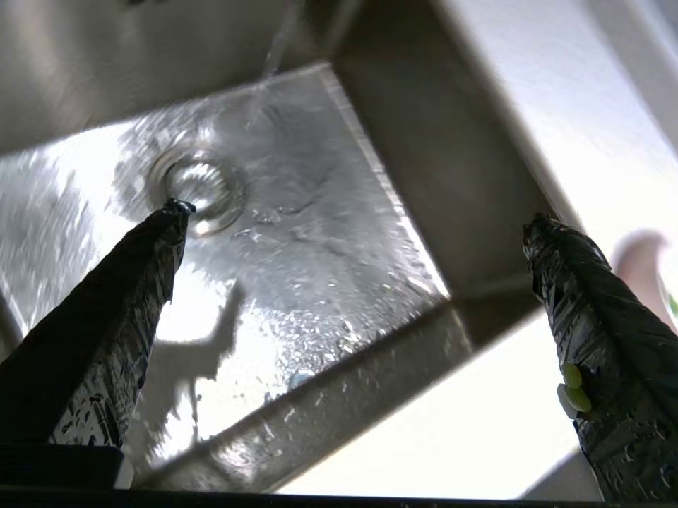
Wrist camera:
| range to pixel (253, 240) (cm) | 54.7 |
| Euclidean distance pixel (546, 147) to pixel (253, 240) (cm) | 32.4 |
| pixel (546, 147) z-depth (cm) | 44.7 |
| pixel (47, 70)/pixel (171, 45) farther from lens | pixel (171, 45) |
| pixel (378, 114) z-depth (cm) | 56.7 |
| pixel (466, 187) z-depth (cm) | 51.0 |
